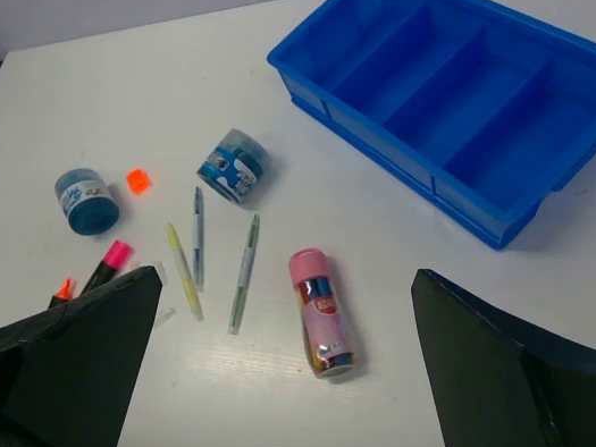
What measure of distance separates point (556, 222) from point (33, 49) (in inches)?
37.46

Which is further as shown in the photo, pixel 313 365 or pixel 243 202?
pixel 243 202

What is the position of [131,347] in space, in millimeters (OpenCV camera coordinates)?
(-48, 36, 128)

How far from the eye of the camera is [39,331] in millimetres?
90

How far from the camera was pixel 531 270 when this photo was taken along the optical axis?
42.9 centimetres

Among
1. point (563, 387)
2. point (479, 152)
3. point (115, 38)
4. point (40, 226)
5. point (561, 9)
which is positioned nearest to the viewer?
point (563, 387)

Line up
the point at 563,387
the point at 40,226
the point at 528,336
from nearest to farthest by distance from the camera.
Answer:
the point at 563,387 < the point at 528,336 < the point at 40,226

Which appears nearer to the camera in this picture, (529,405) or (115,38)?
(529,405)

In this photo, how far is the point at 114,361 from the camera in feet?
0.38

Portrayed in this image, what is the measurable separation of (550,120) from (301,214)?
29.3 cm

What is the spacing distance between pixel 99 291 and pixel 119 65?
74.8 cm

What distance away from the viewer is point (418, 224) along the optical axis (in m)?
0.48

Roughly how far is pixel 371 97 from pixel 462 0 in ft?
0.48

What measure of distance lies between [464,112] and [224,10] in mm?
449

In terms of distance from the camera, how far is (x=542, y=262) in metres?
0.43

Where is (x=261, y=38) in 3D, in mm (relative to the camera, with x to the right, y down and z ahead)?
(-56, -284, 678)

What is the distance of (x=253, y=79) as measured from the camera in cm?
64.7

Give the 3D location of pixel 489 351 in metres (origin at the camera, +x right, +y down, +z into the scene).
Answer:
(0.038, 0.025, 0.088)

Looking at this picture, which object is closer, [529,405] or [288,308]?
[529,405]

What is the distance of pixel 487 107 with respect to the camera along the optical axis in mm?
508

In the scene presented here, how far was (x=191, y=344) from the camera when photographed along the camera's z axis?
509mm

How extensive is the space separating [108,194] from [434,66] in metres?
0.45

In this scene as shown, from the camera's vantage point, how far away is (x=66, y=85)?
2.571 feet
